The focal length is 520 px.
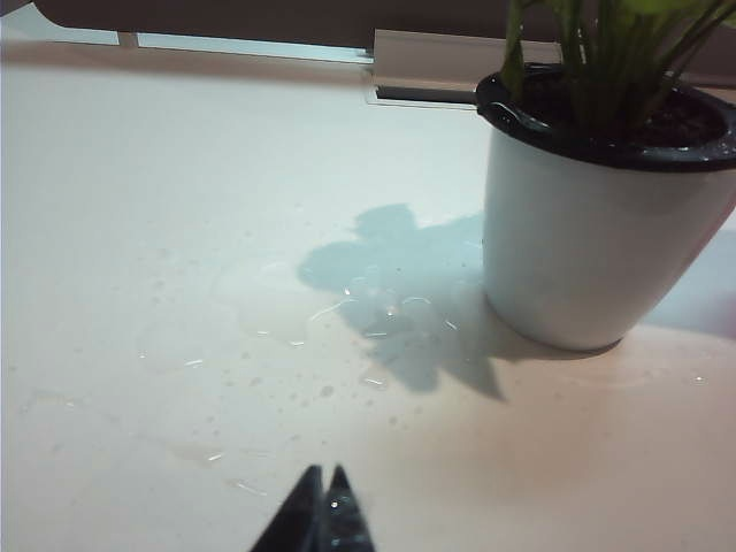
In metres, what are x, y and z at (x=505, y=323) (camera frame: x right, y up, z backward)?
(0.079, -0.029, -0.321)

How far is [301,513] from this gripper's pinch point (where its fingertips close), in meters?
0.013

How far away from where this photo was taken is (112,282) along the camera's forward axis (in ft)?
1.057

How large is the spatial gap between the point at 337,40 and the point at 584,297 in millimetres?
574

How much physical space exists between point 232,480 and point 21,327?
6.18 inches

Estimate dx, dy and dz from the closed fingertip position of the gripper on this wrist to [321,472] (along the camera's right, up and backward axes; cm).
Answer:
(-1.6, -4.9, -13.9)

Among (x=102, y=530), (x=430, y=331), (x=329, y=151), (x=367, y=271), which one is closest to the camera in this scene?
(x=102, y=530)

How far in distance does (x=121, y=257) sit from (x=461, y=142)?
0.350 meters

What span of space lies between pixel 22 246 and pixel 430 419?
0.286m

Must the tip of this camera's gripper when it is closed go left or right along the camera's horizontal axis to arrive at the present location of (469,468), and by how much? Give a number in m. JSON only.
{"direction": "right", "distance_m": 0.052}

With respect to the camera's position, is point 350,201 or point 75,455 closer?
point 75,455

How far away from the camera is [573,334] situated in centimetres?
29.5

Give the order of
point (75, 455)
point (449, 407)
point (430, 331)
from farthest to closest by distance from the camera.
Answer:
point (430, 331) > point (449, 407) > point (75, 455)

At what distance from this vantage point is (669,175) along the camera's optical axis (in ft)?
0.694

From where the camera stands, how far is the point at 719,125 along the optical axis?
0.234 meters

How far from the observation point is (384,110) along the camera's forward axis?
0.598 m

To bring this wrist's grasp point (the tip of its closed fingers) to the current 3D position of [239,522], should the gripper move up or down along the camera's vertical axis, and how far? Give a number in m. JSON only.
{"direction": "down", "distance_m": 0.062}

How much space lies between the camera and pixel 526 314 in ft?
0.981

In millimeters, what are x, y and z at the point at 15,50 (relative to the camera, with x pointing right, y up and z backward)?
(-456, 286, -654)

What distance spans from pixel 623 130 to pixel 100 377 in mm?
275

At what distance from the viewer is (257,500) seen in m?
0.221

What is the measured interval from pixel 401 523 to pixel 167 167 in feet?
1.159

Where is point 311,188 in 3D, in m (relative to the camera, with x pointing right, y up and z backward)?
(-0.056, 0.075, -0.439)

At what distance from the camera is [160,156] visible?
1.505ft

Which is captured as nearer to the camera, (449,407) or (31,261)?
(449,407)

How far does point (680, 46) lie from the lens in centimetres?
21.1
